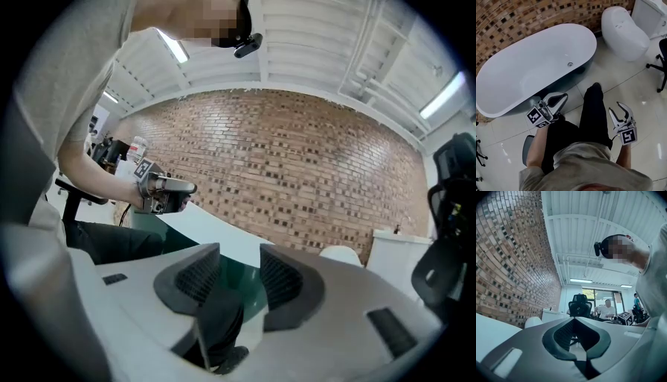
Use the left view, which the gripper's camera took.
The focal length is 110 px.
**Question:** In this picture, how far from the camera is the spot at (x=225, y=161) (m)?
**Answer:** Its depth is about 1.221 m.

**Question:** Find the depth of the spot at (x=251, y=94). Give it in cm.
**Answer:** Somewhere near 135.7 cm.

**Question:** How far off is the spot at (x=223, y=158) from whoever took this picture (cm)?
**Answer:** About 123.5 cm.

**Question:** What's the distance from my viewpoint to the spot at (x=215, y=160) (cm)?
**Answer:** The spot at (x=215, y=160) sits about 125.7 cm away.

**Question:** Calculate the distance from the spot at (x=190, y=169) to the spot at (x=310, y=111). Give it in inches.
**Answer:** Close to 67.3 in.

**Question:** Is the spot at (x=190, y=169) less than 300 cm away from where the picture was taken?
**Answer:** Yes

